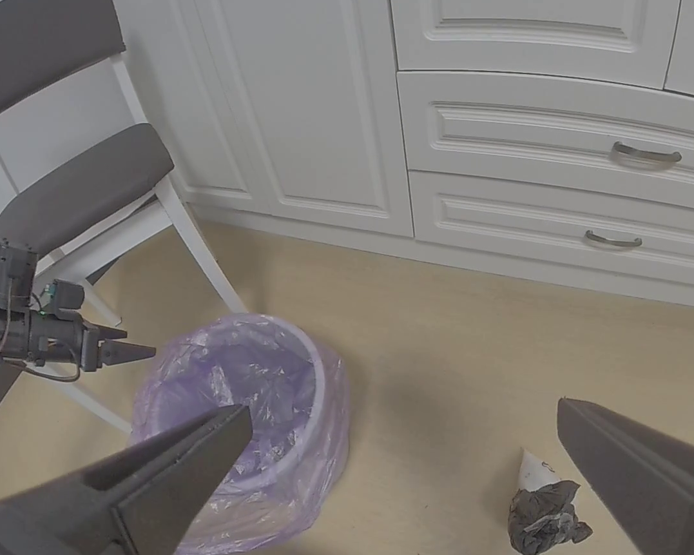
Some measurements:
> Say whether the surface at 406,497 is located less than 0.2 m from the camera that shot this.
Nope.
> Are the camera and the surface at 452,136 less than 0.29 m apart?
Nope.
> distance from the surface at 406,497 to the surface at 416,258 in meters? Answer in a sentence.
The segment joining the surface at 406,497 and the surface at 416,258 has a length of 0.504 m.
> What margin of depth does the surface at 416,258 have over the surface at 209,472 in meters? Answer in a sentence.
From the camera, the surface at 416,258 is more distant than the surface at 209,472 by 0.704 m.
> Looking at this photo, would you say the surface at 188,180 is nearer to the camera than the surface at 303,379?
Nope.
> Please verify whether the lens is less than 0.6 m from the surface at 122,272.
Nope.
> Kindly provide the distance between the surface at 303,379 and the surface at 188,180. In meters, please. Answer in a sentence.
The actual distance between the surface at 303,379 and the surface at 188,180 is close to 0.828 m.
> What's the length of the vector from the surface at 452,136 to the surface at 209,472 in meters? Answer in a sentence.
The actual distance between the surface at 452,136 and the surface at 209,472 is close to 0.547 m.
